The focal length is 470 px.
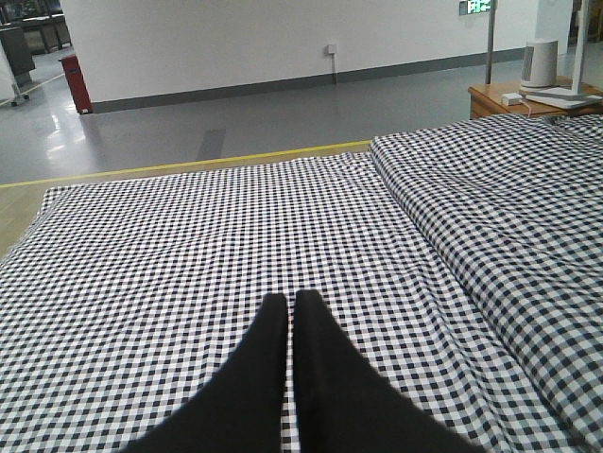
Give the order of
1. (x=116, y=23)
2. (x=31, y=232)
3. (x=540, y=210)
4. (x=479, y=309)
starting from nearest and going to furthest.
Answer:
(x=479, y=309) → (x=540, y=210) → (x=31, y=232) → (x=116, y=23)

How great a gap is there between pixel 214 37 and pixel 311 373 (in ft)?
14.804

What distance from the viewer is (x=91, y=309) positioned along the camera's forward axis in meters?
0.886

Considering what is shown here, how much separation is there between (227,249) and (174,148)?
2.451m

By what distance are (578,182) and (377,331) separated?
534 mm

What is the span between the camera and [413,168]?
1.170m

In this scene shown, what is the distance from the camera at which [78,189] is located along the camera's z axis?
145.2 centimetres

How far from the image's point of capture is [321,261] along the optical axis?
94.7cm

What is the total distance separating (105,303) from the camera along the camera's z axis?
901mm

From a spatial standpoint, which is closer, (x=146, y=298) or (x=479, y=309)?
(x=479, y=309)

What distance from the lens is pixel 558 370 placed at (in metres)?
0.586

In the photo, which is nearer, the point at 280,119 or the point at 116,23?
the point at 280,119

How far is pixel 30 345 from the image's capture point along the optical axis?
0.810 m

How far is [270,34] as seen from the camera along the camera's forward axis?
13.768 ft

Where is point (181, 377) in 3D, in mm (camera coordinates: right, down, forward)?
(-178, 225, 708)

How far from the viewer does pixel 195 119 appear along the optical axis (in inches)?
153.22

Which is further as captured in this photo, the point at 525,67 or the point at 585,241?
the point at 525,67

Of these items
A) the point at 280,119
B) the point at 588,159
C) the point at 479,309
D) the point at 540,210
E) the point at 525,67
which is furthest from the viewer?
the point at 280,119

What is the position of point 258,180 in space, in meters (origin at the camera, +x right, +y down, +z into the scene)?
(-0.126, -0.135, 1.361)

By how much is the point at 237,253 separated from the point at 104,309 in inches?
11.05

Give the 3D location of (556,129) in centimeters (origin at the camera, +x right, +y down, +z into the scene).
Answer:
(65.1, -25.0, 121.6)

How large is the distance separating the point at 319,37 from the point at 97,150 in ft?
7.206

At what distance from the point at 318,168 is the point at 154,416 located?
34.80 inches
